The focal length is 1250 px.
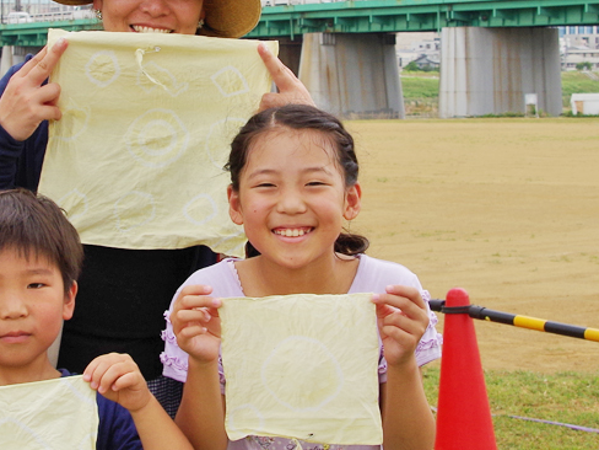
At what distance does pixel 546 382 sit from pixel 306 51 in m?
56.5

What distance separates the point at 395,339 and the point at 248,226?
37 centimetres

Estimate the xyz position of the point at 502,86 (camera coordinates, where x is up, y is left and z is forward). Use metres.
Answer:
(6.55, -9.48, 60.21)

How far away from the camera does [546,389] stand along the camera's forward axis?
9.45 metres

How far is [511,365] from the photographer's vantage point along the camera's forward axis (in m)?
10.5

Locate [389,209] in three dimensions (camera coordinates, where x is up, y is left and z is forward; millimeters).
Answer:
(298, -1635, 23489)

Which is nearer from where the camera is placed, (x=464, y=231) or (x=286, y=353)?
(x=286, y=353)

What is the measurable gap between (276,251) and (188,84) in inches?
21.4

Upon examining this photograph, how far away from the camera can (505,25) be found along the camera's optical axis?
2319 inches

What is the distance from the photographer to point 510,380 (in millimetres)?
9759

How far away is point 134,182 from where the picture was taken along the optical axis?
9.41ft

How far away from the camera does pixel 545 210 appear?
23087 millimetres

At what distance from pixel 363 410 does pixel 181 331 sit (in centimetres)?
40

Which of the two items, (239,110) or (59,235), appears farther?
(239,110)

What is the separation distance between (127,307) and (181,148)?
0.39m

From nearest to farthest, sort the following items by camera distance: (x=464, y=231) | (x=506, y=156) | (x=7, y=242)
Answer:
(x=7, y=242) → (x=464, y=231) → (x=506, y=156)

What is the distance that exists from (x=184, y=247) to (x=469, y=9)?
57704mm

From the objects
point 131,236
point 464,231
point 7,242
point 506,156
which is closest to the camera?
point 7,242

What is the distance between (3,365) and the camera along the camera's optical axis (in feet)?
7.97

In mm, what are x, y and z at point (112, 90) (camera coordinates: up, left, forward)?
(306, 426, 2813)

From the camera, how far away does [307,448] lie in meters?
2.68

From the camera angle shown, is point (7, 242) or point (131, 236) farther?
point (131, 236)

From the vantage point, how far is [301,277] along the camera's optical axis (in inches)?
103
